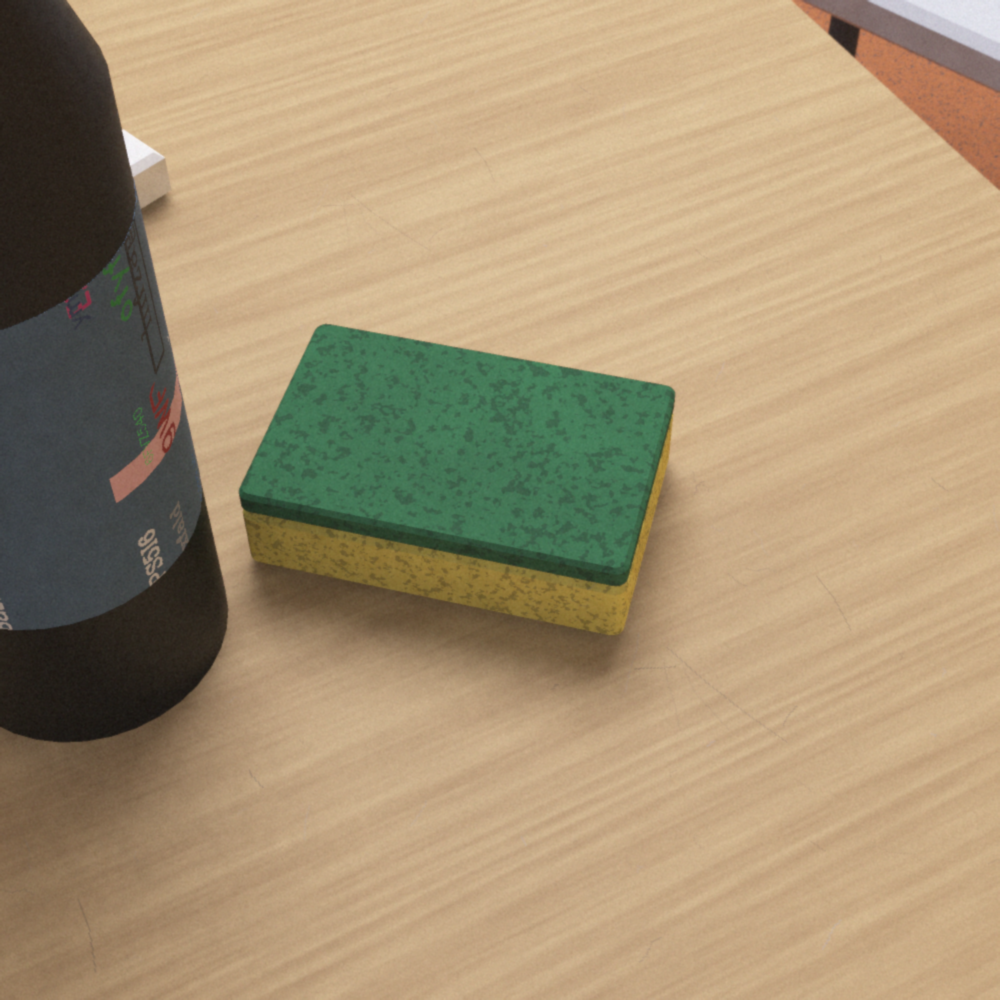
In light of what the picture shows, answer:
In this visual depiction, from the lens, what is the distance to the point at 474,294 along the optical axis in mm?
429

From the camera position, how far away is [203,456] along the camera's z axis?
394 mm

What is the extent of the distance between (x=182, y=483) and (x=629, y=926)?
0.392 ft

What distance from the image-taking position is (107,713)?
13.32 inches

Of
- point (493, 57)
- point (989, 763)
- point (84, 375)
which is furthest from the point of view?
point (493, 57)

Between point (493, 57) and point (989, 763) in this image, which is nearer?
point (989, 763)

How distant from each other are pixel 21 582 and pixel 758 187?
24.2 cm

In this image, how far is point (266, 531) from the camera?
0.362 meters

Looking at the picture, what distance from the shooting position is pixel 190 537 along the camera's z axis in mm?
327

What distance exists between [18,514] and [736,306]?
205 mm

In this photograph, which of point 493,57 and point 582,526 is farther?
point 493,57

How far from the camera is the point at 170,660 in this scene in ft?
1.111

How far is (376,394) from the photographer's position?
14.68 inches

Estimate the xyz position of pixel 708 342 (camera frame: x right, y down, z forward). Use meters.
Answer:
(0.052, -0.039, 0.417)

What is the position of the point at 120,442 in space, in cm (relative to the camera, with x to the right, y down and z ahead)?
(-6.6, -1.0, 29.0)

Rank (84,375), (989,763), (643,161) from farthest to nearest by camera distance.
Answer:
(643,161)
(989,763)
(84,375)

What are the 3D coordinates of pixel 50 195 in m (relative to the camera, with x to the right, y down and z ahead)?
(-0.067, -0.045, 0.248)

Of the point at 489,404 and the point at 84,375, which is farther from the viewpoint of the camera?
the point at 489,404

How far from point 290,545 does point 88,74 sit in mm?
134

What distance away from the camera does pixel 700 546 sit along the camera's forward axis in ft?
1.232

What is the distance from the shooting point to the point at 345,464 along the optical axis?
14.16 inches

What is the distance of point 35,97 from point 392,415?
14.0cm
